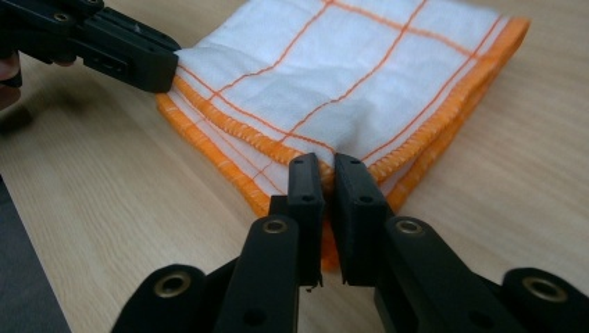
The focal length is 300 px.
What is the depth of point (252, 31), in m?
0.169
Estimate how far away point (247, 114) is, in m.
0.120
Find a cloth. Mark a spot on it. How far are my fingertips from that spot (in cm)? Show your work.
Where the fingertips would meet: at (317, 183), depth ≈ 11.2 cm
Cloth: at (354, 78), depth ≈ 13.4 cm
Ahead = object depth - fingertip depth = 13.4 - 11.2 = 2.2 cm
Right of the fingertips ≈ 1.8 cm
Down from the fingertips ≈ -4.5 cm
Distance = sqrt(ahead^2 + right^2 + down^2) = sqrt(2.2^2 + 1.8^2 + (-4.5)^2) = 5.3 cm
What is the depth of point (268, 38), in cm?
16.5
